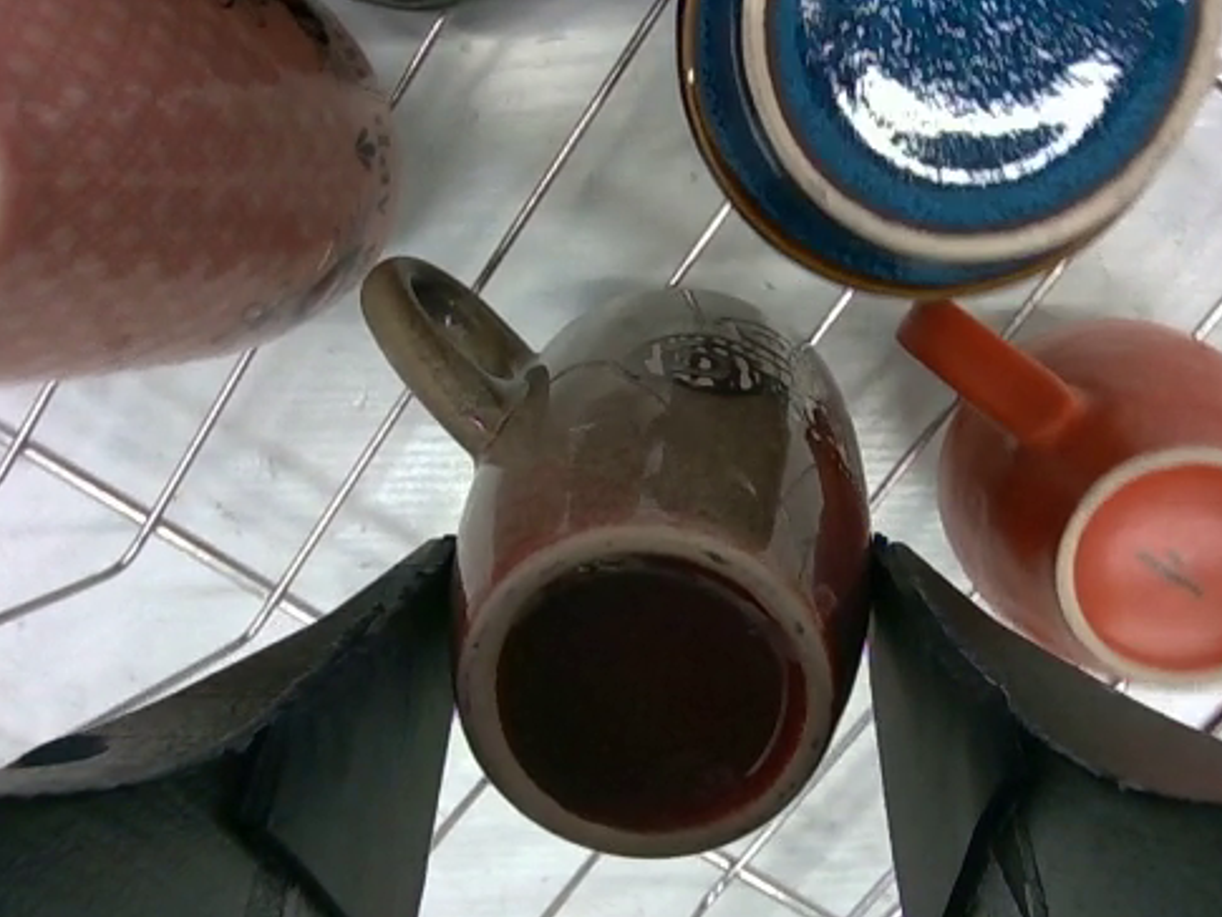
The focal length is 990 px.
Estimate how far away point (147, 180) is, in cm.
11.4
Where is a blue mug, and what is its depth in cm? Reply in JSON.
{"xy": [948, 39], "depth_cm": 9.8}
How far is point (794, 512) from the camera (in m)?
0.117
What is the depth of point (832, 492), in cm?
12.7
